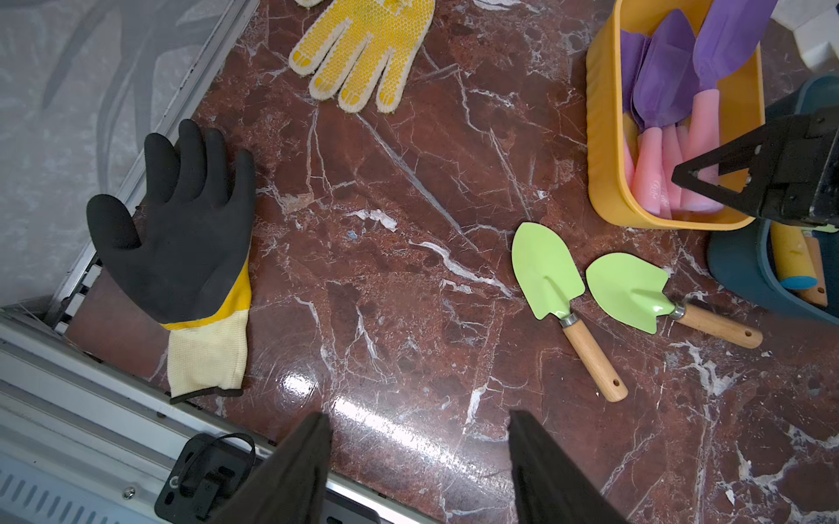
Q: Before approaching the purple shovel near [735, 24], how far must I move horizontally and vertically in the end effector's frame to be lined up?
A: Right: 28.3 centimetres, up: 14.6 centimetres.
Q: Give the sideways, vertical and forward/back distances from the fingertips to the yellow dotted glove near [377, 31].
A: Left: 4.5 centimetres, up: 15.4 centimetres, forward: 33.8 centimetres.
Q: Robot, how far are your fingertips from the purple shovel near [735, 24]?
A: 41.1 centimetres.
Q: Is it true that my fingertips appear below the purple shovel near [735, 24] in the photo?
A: Yes.
